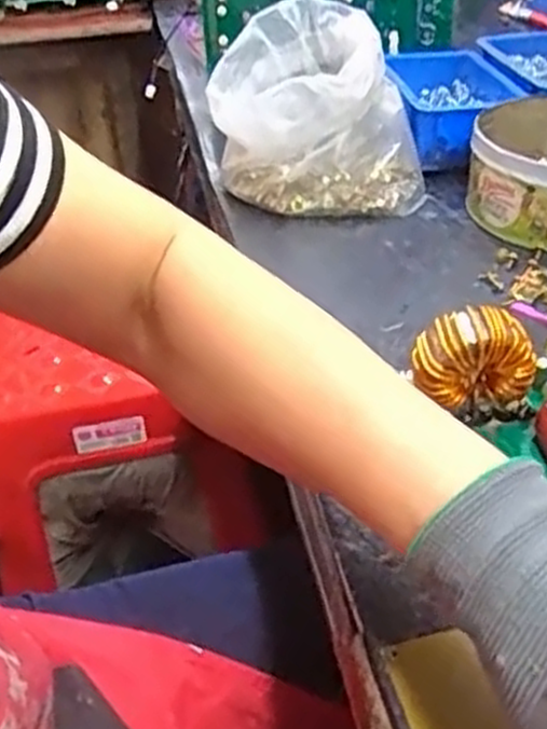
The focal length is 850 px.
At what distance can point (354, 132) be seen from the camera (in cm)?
63.7

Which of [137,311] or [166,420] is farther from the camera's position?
[166,420]

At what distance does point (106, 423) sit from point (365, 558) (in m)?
0.614

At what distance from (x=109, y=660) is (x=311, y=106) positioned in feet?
1.317

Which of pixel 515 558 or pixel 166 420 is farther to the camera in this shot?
pixel 166 420

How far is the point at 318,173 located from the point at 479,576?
1.487 feet

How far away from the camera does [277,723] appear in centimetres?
50.9

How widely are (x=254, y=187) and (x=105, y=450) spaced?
1.320 feet

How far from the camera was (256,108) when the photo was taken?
0.615m

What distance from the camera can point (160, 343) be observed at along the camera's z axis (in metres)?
0.377

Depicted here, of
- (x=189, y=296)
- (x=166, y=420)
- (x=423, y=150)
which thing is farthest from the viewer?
(x=166, y=420)

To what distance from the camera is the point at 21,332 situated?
1.048 metres

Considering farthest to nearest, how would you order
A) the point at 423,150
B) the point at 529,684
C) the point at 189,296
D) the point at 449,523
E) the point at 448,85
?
the point at 448,85 → the point at 423,150 → the point at 189,296 → the point at 449,523 → the point at 529,684

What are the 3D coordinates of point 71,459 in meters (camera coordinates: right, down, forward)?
(-0.221, 0.105, 0.937)

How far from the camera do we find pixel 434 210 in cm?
64.8

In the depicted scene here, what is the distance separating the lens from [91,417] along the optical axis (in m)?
0.943

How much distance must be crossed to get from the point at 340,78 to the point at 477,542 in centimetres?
44.2

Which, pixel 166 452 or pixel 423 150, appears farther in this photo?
pixel 166 452

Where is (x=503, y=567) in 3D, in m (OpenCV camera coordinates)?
(0.070, 0.062, 0.256)

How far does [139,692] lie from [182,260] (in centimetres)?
26.6

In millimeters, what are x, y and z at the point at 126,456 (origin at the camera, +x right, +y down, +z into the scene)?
(-163, 103, 951)

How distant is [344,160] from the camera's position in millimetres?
653

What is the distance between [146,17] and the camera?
1.293 m
